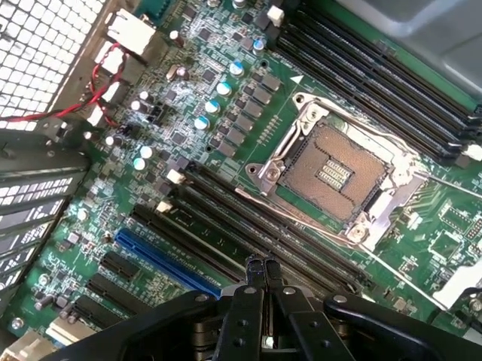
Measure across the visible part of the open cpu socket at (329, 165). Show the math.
Real span: about 8.6 cm
Endpoints: (282, 140), (400, 205)
Apparent span = sqrt((400 - 282)^2 + (205 - 140)^2) = 135 px
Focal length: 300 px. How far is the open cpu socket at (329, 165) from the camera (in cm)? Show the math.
Distance = focal length * real span / apparent span = 300 * 8.6 / 135 = 19.1 cm
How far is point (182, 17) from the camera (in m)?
0.19
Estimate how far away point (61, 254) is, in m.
0.21
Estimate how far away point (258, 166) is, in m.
0.20
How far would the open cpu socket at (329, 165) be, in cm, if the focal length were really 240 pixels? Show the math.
Distance = focal length * real span / apparent span = 240 * 8.6 / 135 = 15.3 cm
